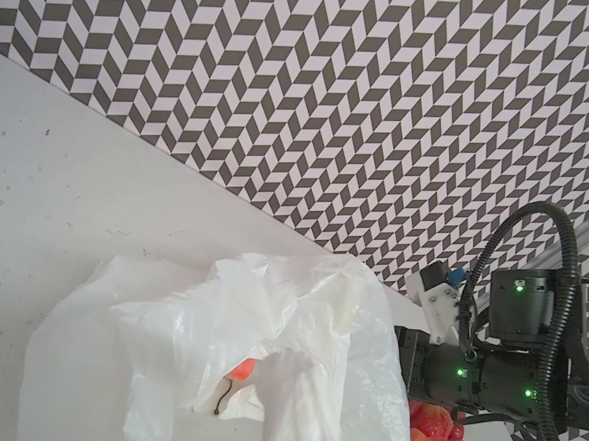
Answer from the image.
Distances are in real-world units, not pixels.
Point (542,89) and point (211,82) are 50.0cm apart.
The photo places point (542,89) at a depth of 67.1cm.
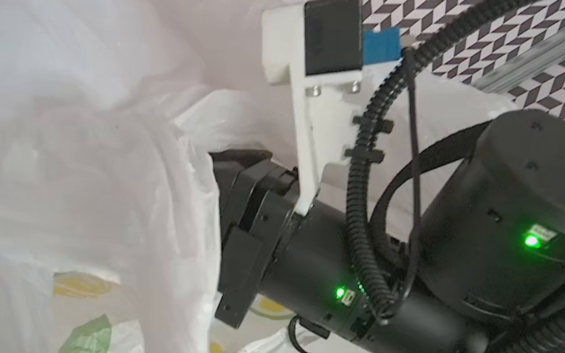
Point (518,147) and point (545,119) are 2.3cm apart.
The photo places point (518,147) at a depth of 20.1cm.
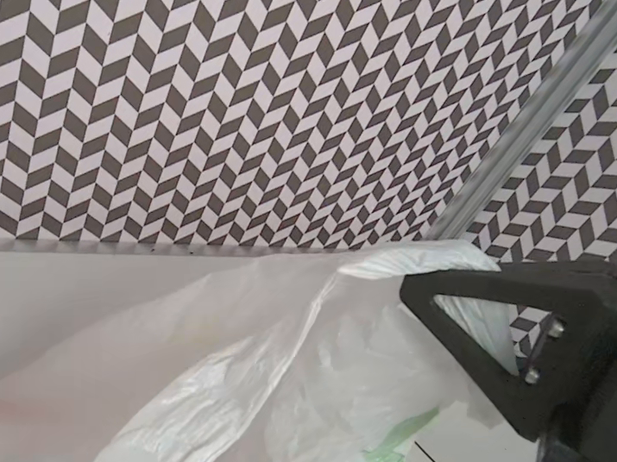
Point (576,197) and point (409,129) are 23.6cm apart.
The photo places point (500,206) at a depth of 94.6cm.
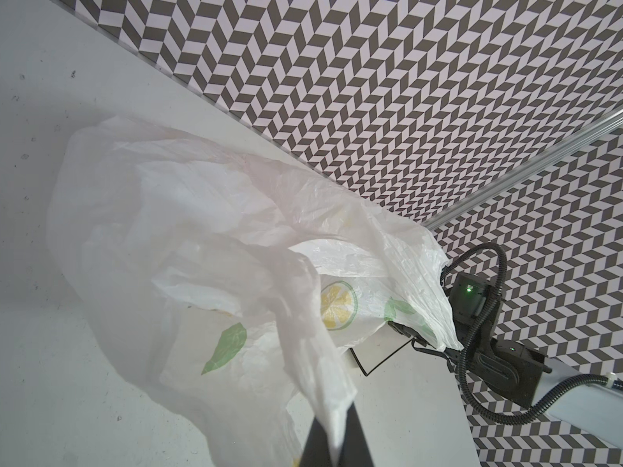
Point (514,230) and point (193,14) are 87.0cm apart.
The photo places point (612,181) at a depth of 60.7cm.
